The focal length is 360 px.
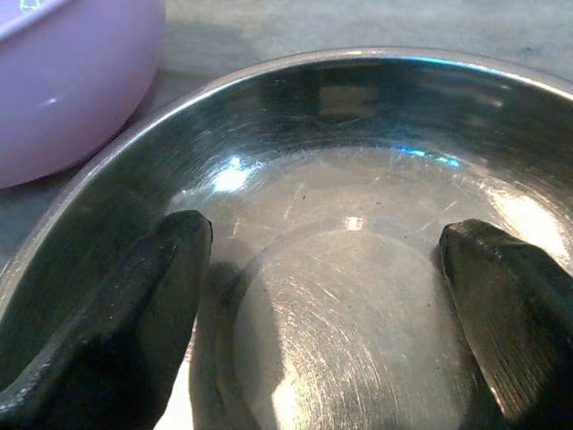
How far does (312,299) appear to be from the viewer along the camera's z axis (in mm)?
102

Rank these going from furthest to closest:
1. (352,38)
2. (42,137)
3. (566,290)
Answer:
(352,38) > (42,137) > (566,290)

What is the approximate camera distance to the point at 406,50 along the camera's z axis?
0.359 ft

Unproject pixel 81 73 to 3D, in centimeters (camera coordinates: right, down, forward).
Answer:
(-5.8, -3.8, 10.2)

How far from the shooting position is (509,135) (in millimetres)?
106

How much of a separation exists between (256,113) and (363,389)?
85mm

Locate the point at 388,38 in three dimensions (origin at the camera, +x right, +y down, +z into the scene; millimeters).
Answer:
(46, -76, 162)

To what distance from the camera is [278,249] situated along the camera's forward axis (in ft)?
0.365

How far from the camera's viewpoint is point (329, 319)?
0.325ft

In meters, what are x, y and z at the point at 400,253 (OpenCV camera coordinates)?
(0.034, 0.013, 0.107)

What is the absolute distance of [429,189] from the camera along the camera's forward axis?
0.114 metres

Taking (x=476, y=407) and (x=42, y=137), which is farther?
(x=42, y=137)

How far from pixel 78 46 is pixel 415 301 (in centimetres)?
11.2

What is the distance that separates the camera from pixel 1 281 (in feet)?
0.263

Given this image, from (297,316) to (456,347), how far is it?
4.2cm

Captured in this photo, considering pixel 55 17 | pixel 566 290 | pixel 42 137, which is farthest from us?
pixel 42 137

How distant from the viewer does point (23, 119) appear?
0.099 meters

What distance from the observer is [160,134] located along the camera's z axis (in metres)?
0.104

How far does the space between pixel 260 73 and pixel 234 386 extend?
0.088m

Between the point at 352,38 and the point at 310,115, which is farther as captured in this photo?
the point at 352,38

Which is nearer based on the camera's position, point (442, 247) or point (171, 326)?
point (171, 326)

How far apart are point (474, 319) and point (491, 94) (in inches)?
2.51

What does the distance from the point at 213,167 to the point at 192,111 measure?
2.1 cm
